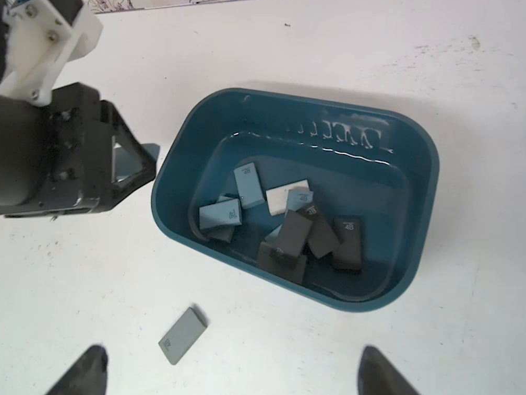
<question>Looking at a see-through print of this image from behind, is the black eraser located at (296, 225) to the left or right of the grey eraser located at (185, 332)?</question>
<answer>Left.</answer>
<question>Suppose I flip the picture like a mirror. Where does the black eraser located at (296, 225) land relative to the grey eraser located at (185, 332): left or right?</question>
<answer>Left.</answer>
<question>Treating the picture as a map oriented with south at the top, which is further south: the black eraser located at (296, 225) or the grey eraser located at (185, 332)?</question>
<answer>The black eraser.</answer>
